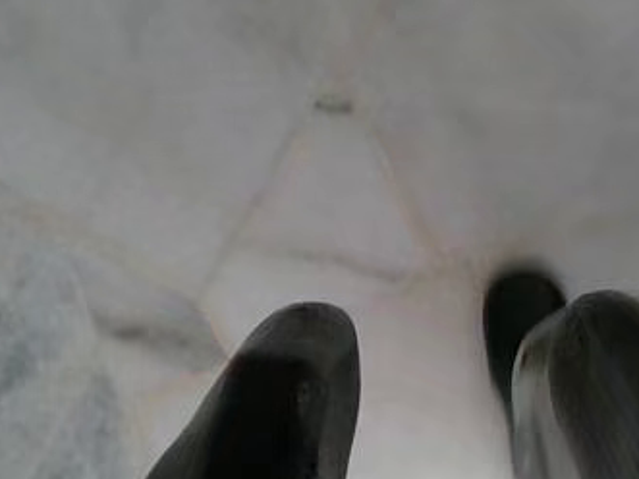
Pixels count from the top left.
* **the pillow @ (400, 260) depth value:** not visible
